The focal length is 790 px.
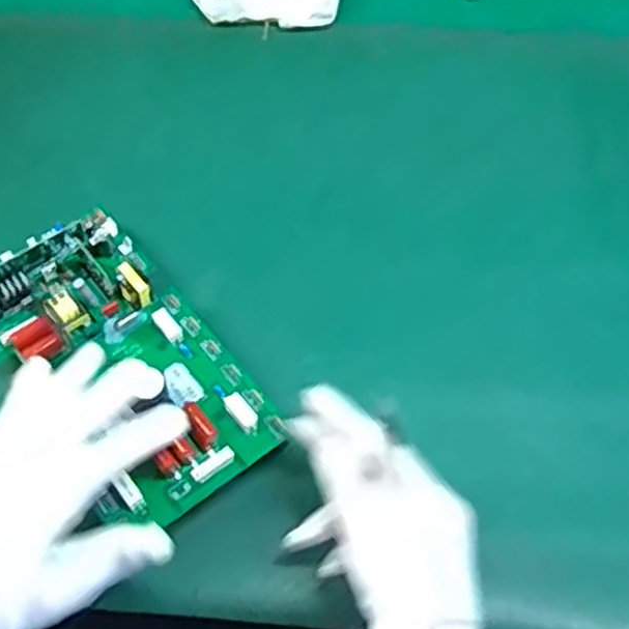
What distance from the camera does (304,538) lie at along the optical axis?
44.7 centimetres

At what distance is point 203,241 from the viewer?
587 millimetres

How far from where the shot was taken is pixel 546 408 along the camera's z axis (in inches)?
21.05

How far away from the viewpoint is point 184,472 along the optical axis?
1.533ft

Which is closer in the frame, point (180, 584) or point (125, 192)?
point (180, 584)

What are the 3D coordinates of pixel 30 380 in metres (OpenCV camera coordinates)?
(-0.160, 0.037, 0.431)

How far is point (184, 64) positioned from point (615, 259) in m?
0.382

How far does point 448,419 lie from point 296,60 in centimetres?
34.0

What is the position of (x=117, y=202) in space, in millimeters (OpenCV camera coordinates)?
(-152, -86, 596)

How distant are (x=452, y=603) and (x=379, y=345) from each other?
20.1 centimetres

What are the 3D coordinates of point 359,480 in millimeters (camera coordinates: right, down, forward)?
(23, 90, 432)

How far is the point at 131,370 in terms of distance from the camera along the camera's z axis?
44.1 cm

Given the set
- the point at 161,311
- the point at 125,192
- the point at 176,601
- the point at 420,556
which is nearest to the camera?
the point at 420,556

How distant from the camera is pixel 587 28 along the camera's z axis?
75.4 cm

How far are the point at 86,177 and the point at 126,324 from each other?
0.496ft

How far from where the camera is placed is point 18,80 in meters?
0.652

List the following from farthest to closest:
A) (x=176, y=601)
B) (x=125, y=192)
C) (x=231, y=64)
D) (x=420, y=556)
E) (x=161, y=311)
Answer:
(x=231, y=64) > (x=125, y=192) > (x=161, y=311) > (x=176, y=601) > (x=420, y=556)

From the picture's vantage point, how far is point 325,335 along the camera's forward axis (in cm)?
55.7

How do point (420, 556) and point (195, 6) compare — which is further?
point (195, 6)

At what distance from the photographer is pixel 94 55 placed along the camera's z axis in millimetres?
677

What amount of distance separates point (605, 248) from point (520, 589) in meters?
0.255

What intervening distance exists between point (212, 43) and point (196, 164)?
14.8 cm
